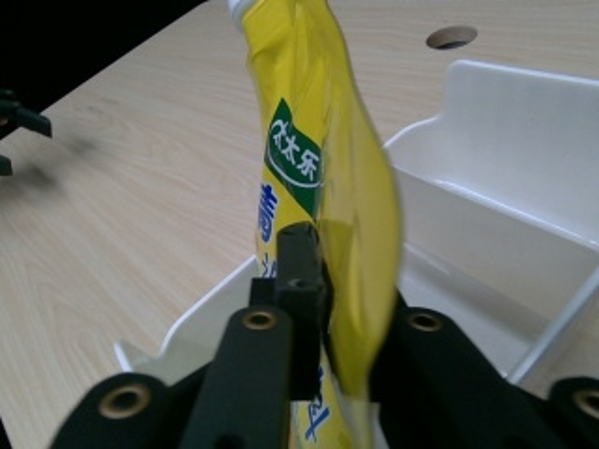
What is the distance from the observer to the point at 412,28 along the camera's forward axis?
46.1cm

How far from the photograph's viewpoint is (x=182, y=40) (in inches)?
26.22

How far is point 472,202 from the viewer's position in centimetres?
20.3

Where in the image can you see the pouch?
(319,141)

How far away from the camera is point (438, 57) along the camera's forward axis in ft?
1.345

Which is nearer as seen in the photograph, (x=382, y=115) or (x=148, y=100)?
(x=382, y=115)

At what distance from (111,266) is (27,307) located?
8.2cm

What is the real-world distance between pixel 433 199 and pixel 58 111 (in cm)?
63.4

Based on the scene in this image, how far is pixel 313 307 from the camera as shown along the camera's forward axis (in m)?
0.075

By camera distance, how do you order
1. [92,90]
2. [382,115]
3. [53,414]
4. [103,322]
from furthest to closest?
[92,90] → [382,115] → [103,322] → [53,414]

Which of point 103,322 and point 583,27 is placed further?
point 583,27

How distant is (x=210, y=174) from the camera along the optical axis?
388 mm

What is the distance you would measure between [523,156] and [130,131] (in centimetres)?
44.1

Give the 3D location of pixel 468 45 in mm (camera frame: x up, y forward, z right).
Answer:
(176, 409, 166)

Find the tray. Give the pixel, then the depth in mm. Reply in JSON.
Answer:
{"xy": [526, 158], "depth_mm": 234}

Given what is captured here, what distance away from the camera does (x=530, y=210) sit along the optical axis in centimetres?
25.2

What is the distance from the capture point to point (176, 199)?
378mm

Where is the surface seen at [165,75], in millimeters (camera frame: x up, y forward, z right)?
(219, 586, -197)

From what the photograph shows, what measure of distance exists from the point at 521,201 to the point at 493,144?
40mm
